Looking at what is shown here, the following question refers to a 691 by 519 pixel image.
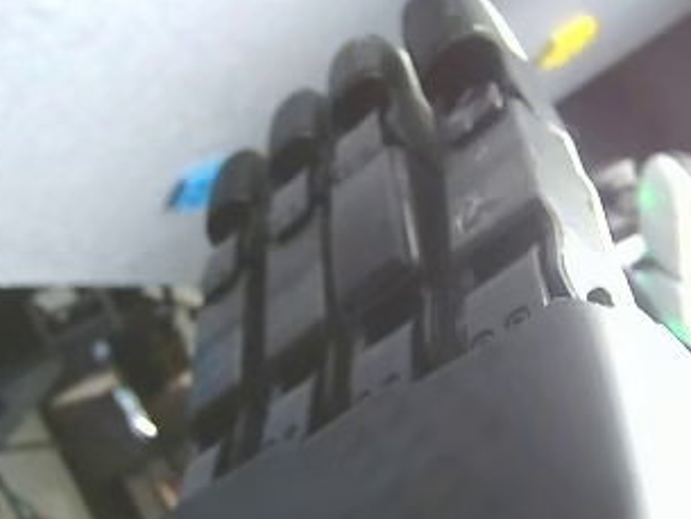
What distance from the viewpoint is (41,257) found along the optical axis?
18.09 inches

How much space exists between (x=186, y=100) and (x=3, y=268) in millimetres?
160

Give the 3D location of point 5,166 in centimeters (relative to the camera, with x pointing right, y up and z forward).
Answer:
(-16.3, 4.5, 35.0)

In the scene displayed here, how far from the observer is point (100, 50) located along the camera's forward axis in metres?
0.318

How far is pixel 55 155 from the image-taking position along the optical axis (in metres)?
0.369

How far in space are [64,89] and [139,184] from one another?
5.20 inches

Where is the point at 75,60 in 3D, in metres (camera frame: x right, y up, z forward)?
(-0.114, 0.084, 0.313)

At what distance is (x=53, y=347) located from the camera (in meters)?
1.563

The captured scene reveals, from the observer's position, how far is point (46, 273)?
0.488m

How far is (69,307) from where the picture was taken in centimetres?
161.5

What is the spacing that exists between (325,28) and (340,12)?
0.041 ft

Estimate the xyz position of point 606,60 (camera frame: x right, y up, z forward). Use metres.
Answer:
(0.280, 0.214, 0.865)

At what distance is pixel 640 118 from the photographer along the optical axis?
2.920 feet

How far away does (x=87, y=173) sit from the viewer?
15.88 inches

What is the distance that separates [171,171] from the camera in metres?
0.462

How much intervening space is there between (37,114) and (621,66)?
0.738 m
